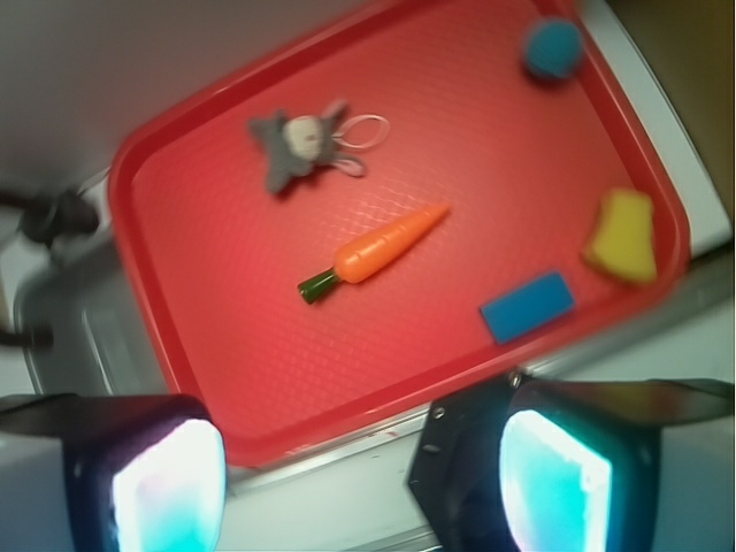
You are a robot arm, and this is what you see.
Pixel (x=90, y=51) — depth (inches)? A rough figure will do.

10 in

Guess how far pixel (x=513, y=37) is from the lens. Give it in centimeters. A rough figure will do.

29 cm

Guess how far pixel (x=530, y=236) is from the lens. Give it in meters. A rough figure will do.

0.28 m

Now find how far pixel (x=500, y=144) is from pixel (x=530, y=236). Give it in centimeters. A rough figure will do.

8 cm

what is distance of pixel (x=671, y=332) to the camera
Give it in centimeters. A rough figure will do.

27 cm

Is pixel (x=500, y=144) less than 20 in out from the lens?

Yes

